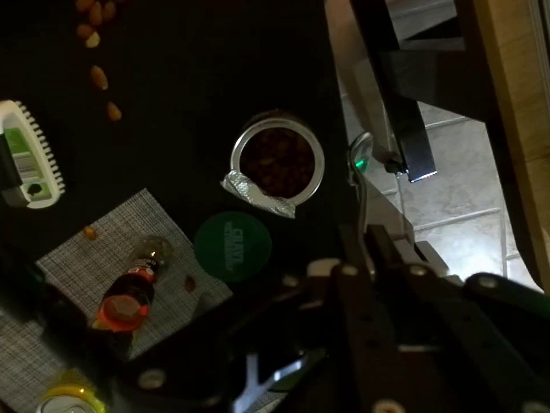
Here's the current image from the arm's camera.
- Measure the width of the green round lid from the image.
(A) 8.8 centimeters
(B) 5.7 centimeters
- (A) 8.8 centimeters
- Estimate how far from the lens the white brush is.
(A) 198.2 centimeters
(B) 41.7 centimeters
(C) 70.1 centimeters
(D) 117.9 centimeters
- (B) 41.7 centimeters
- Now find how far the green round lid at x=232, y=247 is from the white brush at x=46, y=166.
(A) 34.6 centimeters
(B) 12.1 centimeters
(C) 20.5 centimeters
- (C) 20.5 centimeters
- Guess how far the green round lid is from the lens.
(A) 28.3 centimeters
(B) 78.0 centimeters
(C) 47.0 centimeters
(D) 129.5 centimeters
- (C) 47.0 centimeters
